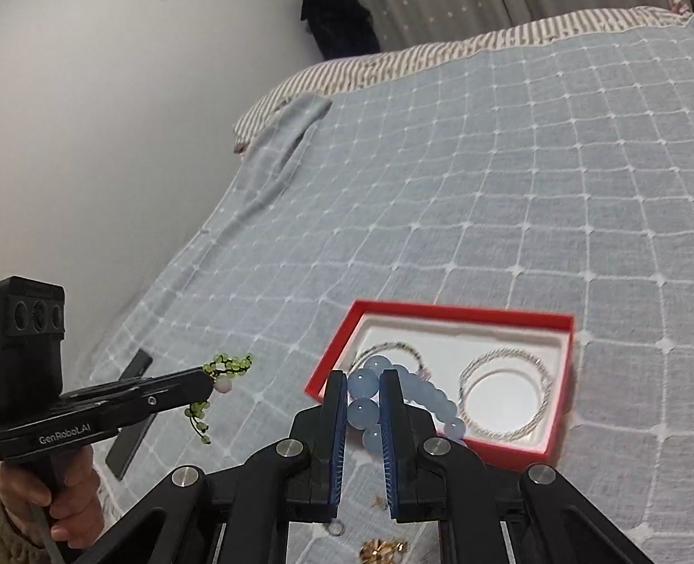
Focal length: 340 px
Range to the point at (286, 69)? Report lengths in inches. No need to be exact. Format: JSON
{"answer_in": 79}

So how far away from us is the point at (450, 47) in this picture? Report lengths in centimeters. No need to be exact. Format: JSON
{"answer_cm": 69}

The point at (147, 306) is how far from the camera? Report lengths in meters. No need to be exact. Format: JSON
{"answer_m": 0.70}

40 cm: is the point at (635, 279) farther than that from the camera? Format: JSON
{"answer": false}

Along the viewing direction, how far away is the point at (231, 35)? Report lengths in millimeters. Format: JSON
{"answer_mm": 1630}

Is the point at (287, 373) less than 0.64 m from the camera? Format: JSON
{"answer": true}

